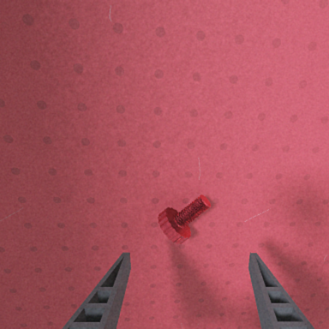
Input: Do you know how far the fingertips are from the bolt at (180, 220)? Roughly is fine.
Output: Approximately 0.05 m
